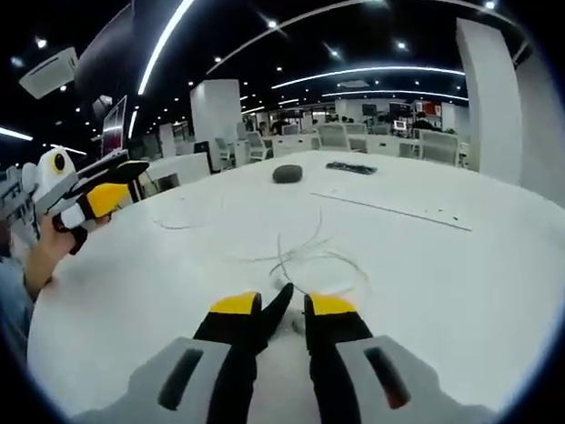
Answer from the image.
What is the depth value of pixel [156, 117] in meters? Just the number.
4.44
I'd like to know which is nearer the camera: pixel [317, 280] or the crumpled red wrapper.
no crumpled red wrapper in this image
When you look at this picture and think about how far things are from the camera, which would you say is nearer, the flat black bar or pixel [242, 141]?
flat black bar
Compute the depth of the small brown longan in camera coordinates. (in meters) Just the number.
not in view
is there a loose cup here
no
